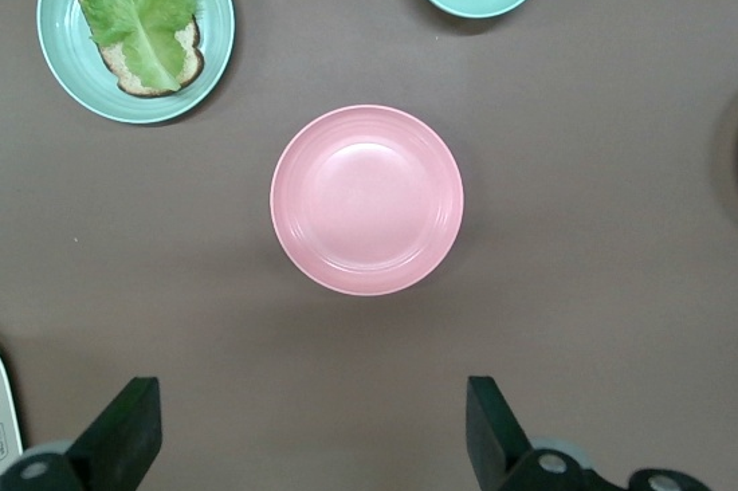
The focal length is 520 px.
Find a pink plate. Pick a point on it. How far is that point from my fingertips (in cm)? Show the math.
Where the fingertips would meet: pixel (315, 388), depth ≈ 16.4 cm
Pink plate: pixel (368, 201), depth ≈ 55.4 cm
Ahead = object depth - fingertip depth = 55.4 - 16.4 = 39.0 cm
Right of the fingertips ≈ 3.2 cm
Down from the fingertips ≈ -5.2 cm
Total distance = √(ahead² + right² + down²) = √(39.0² + 3.2² + (-5.2)²) = 39.5 cm
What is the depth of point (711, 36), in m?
0.531
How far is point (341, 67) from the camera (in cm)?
54.4
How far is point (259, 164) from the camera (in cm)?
55.7
